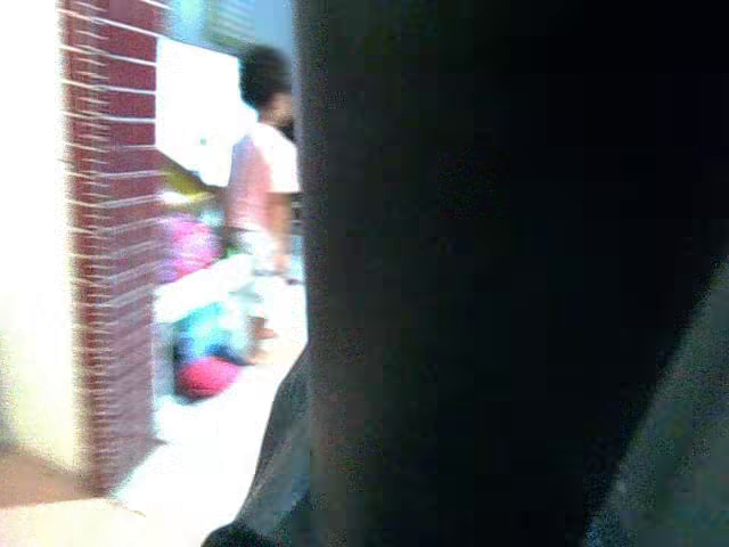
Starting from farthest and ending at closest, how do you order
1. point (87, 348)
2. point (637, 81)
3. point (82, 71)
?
point (87, 348) → point (82, 71) → point (637, 81)

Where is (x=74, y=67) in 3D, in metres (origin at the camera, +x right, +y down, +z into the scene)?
(-0.440, -0.298, 0.703)

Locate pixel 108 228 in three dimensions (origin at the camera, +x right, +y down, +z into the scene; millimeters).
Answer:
(-456, -64, 823)

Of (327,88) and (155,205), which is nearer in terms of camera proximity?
(327,88)

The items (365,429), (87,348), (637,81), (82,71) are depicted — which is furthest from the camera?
(87,348)

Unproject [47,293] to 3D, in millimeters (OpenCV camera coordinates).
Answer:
(-609, 56, 886)

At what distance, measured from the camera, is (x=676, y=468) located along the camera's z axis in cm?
13.1

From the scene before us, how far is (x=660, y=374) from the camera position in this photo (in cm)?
6.3

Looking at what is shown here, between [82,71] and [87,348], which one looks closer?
[82,71]

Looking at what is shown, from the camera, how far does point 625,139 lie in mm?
53

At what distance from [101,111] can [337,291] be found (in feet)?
2.74

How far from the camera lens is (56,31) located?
69.7 centimetres

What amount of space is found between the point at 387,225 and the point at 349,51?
0.84 inches

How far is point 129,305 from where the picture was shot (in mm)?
920

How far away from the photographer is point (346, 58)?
0.06 metres

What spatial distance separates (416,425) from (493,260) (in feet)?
0.09

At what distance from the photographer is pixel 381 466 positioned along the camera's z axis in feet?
0.24

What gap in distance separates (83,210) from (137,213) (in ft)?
0.34

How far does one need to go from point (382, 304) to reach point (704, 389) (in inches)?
4.12

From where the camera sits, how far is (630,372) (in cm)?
6.3

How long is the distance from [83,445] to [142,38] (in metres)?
0.82

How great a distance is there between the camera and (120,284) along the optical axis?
88.2 centimetres

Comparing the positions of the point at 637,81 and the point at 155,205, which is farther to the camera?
the point at 155,205
